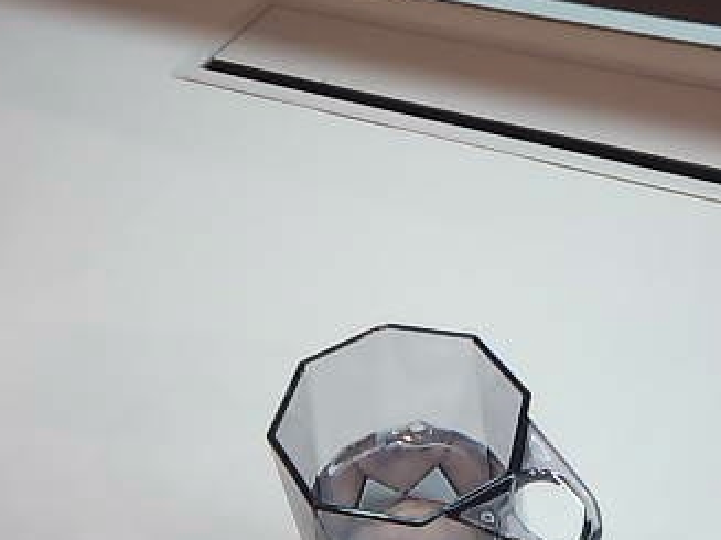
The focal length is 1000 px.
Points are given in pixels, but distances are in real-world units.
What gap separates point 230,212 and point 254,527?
0.685 ft

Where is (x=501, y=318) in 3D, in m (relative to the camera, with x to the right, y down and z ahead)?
(0.068, 0.023, 0.481)

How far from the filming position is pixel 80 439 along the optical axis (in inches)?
17.66

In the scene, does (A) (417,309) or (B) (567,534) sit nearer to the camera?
(B) (567,534)

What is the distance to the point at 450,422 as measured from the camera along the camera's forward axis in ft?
1.17

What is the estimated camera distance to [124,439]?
1.463ft

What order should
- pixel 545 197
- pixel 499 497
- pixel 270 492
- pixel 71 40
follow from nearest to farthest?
pixel 499 497
pixel 270 492
pixel 545 197
pixel 71 40

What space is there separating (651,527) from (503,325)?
0.13 m

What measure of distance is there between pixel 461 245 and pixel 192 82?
24.3 cm

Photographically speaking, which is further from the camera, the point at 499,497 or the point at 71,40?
the point at 71,40

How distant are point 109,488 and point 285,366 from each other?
9.4cm

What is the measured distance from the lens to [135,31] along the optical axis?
726 mm

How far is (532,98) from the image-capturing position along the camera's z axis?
62.2 cm

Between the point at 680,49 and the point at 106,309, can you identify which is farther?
the point at 680,49

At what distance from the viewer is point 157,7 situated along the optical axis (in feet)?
2.46

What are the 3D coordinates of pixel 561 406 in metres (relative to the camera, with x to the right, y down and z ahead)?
(0.089, 0.060, 0.436)

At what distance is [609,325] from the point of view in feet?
1.54

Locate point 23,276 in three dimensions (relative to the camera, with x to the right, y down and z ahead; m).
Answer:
(-0.174, 0.004, 0.536)

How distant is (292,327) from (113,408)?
9.0cm

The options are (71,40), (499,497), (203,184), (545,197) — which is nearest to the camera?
(499,497)

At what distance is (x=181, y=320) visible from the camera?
500mm

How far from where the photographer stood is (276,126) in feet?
2.04

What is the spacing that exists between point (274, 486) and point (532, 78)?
33.9 centimetres
